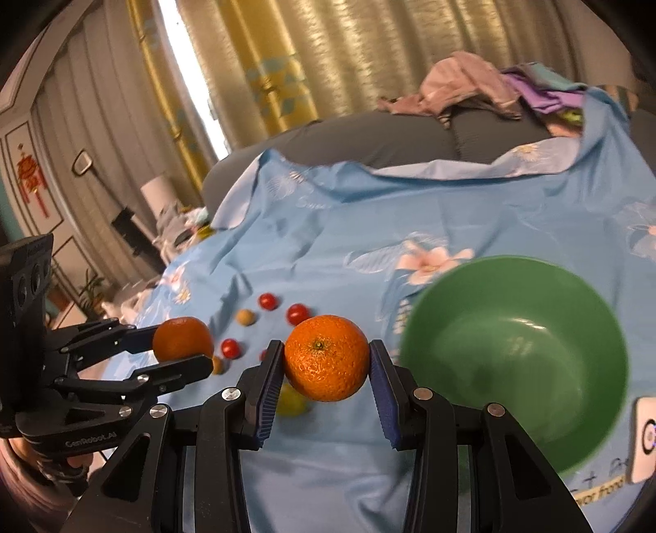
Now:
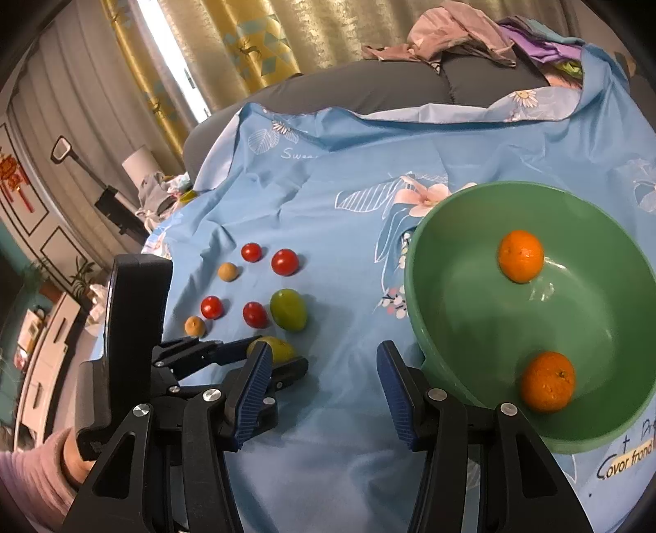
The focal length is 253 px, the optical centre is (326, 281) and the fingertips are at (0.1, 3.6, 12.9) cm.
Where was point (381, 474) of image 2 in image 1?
[376, 494]
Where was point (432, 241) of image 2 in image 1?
[430, 310]
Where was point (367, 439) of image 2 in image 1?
[364, 465]
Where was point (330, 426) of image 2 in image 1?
[333, 454]
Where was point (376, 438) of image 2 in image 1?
[372, 464]
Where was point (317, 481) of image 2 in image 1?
[321, 498]
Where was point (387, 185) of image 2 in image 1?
[392, 248]
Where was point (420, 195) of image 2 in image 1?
[420, 261]
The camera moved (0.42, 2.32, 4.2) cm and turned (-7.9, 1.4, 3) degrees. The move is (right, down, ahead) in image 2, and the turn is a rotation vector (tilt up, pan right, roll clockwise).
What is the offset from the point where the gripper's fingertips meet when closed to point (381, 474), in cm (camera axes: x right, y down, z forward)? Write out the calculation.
In image 1: (376, 494)
Lens distortion: too large to triangulate
Depth by eye ≈ 11.5 cm
Right of the camera ≈ 3.3 cm
Down from the camera ≈ 11.4 cm
From the fingertips = (right, down, depth) − fingertips = (3.3, 11.4, 11.5) − (0.1, 3.6, 12.9) = (3.2, 7.8, -1.4) cm
Between the fingers? no
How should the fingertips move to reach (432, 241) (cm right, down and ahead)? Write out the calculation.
In image 1: (430, 310)
Lens distortion: too large to triangulate
Depth by eye ≈ 16.9 cm
Right of the camera ≈ 7.6 cm
Down from the camera ≈ -2.9 cm
From the fingertips = (right, down, depth) − fingertips = (7.6, -2.9, 16.9) − (0.1, 3.6, 12.9) = (7.5, -6.5, 4.0) cm
Between the fingers? no
